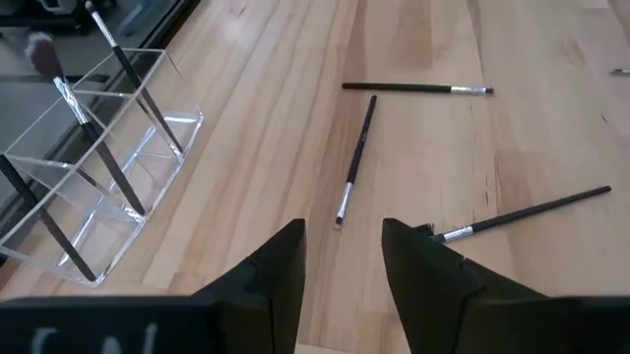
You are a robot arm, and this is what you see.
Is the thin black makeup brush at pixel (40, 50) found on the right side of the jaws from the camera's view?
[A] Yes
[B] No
B
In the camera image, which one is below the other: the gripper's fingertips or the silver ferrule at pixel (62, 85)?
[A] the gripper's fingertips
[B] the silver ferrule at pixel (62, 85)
A
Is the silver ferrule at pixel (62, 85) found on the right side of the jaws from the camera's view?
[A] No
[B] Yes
A
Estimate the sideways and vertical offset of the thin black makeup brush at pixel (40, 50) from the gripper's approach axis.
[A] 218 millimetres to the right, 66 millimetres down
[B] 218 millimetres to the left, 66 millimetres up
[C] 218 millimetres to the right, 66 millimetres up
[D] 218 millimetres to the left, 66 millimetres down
B
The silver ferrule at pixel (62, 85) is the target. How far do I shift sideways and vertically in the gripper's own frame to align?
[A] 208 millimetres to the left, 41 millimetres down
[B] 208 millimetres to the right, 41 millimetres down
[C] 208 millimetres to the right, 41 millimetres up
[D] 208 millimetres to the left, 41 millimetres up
D
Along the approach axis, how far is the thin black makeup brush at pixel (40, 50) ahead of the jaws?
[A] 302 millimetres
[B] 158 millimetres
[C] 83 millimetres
B
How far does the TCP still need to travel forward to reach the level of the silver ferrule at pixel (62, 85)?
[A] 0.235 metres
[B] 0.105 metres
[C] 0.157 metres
C
